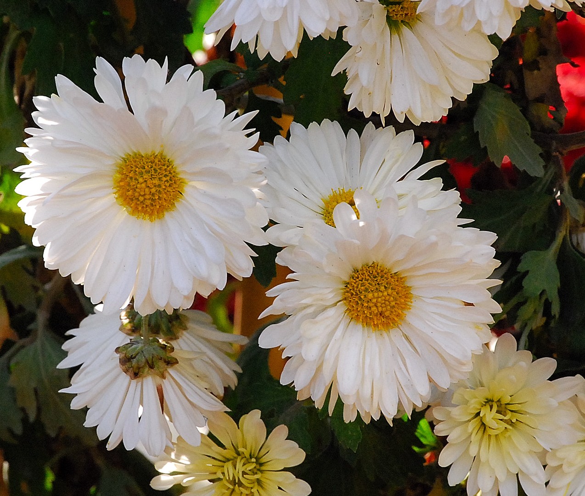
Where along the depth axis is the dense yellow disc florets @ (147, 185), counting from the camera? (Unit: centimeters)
I'd say 21.2 cm.
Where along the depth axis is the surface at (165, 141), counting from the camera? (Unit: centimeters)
I'd say 20.9 cm.
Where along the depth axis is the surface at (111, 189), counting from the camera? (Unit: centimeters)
I'd say 21.6 cm.
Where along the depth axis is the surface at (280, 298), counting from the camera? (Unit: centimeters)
I'd say 20.4 cm.
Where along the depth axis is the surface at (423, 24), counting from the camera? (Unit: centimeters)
I'd say 21.8 cm.
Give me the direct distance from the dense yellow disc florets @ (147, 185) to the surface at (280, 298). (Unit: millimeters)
Best guess: 42 mm.
